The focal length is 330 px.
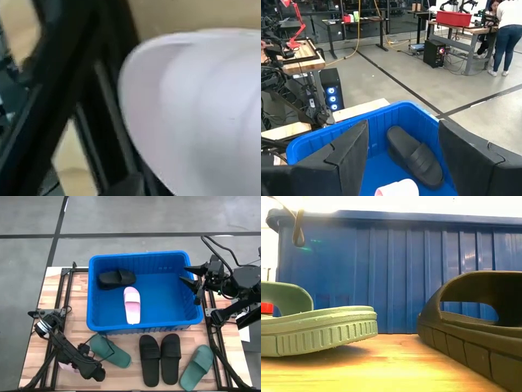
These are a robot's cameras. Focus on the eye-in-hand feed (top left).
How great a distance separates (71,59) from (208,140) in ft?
0.386

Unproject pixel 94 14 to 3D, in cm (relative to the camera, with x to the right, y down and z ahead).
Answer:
(-2.0, -4.6, 19.4)

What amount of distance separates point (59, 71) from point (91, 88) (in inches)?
1.12

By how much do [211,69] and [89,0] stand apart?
113mm

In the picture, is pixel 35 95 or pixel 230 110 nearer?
pixel 230 110

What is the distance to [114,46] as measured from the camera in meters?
0.196

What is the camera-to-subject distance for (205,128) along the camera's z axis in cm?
9.7

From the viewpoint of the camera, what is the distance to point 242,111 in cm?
8.4

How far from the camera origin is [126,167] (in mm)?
218

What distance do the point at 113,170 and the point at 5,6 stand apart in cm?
16.9

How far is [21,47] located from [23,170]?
14.6cm

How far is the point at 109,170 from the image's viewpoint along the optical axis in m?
0.229

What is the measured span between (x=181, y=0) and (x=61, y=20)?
7.1 cm

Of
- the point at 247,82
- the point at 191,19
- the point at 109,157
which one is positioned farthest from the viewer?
the point at 109,157

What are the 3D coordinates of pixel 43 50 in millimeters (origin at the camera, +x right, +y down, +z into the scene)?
(-46, -25, 188)

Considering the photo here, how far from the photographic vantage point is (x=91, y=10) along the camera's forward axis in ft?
0.635

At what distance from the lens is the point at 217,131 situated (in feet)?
0.300

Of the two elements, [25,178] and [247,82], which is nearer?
[247,82]

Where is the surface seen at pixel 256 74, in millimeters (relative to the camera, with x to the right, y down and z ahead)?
(34, -6, 86)

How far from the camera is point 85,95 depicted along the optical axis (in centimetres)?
21.7

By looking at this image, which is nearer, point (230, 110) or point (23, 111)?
point (230, 110)

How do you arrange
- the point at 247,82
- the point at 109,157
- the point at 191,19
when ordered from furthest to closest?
the point at 109,157 > the point at 191,19 > the point at 247,82

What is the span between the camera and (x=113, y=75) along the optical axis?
0.201 meters
